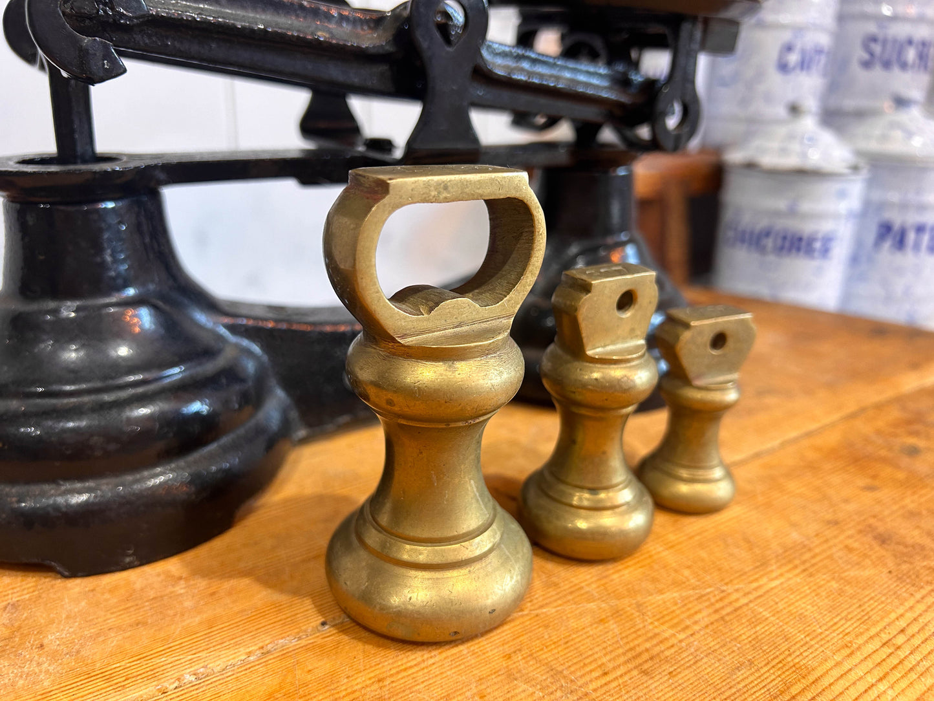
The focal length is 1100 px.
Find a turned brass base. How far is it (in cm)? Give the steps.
Pixel: (428, 579)
Opposite edges: (327, 576), (530, 579)
Size in pixels = √((530 − 327)² + (579 − 576)²) = 203 px
Real size ≈ 7.0 cm
Distance = focal length × real size ÷ size in pixels = 1100 × 7.0 ÷ 203 = 37.9 cm
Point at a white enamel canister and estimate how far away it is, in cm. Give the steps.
Pixel: (788, 216)
Opposite edges: (774, 300), (809, 115)
Size in pixels = √((809 − 774)² + (300 − 115)²) = 188 px
Real size ≈ 12.9 cm
Distance = focal length × real size ÷ size in pixels = 1100 × 12.9 ÷ 188 = 75.5 cm
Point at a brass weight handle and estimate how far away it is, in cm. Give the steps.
Pixel: (421, 300)
Opposite edges: (324, 257), (543, 249)
Size in pixels = √((543 − 324)² + (257 − 249)²) = 219 px
Real size ≈ 7.1 cm
Distance = focal length × real size ÷ size in pixels = 1100 × 7.1 ÷ 219 = 35.7 cm
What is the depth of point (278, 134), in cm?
63.8
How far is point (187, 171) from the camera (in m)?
0.422
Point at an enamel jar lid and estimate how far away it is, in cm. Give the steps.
Pixel: (797, 149)
Opposite edges: (728, 149), (861, 159)
Size in pixels = √((861 − 728)² + (159 − 149)²) = 133 px
Real size ≈ 8.9 cm
Distance = focal length × real size ÷ size in pixels = 1100 × 8.9 ÷ 133 = 73.6 cm
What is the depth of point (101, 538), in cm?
39.6
